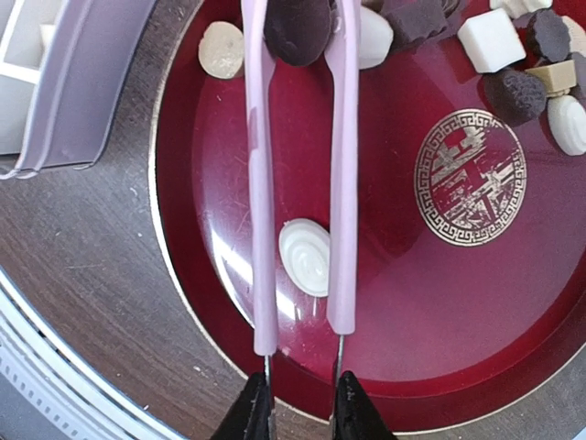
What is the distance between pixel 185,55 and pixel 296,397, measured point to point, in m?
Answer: About 0.17 metres
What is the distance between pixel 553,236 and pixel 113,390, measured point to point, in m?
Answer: About 0.32 metres
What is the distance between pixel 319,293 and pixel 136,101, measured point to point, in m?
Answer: About 0.13 metres
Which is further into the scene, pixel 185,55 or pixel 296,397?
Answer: Pixel 296,397
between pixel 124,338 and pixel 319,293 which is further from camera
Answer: Pixel 124,338
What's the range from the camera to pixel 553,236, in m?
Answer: About 0.15 metres
